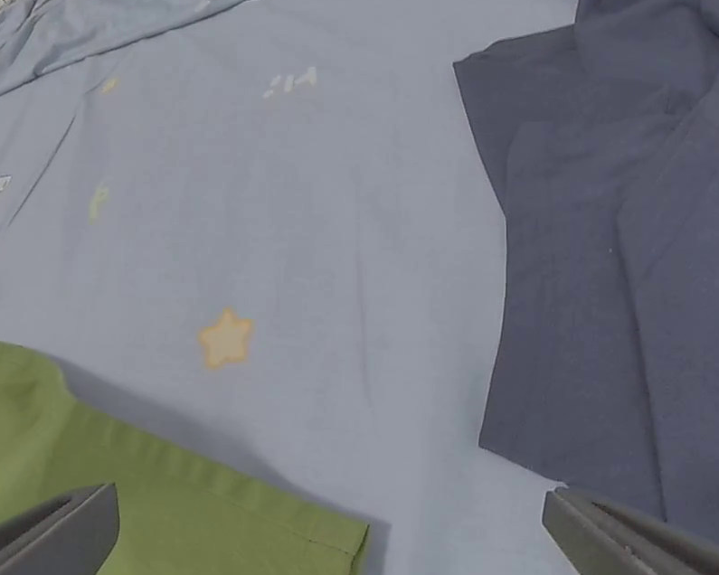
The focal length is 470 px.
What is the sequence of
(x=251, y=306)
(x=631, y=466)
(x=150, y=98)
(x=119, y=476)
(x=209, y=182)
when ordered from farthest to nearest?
(x=150, y=98), (x=209, y=182), (x=251, y=306), (x=119, y=476), (x=631, y=466)

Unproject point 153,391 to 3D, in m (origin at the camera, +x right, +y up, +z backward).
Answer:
(-0.116, -0.060, -0.248)

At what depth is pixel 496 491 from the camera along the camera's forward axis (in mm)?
176

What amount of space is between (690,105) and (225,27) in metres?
0.480

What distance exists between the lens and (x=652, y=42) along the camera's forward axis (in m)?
0.257

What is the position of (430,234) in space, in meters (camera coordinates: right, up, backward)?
(0.038, 0.028, -0.253)

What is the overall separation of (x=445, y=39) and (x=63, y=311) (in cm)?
36.5

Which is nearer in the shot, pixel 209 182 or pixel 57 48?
pixel 209 182

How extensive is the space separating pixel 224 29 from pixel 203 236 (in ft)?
1.082

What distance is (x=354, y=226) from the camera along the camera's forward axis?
271 millimetres

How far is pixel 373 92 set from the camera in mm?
335

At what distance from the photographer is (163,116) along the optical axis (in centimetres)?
41.7

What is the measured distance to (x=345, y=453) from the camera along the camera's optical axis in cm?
20.3

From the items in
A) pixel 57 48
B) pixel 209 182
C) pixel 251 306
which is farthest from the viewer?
pixel 57 48

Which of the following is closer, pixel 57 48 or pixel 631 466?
pixel 631 466

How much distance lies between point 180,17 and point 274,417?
0.568 m

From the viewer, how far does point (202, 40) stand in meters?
0.493

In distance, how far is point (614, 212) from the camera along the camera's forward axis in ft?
0.710

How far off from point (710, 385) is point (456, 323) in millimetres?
113

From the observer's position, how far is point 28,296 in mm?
334

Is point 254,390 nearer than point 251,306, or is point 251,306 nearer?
point 254,390

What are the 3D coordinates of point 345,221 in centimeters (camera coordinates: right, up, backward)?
(-0.8, 3.9, -27.5)

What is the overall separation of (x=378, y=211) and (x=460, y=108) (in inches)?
3.90
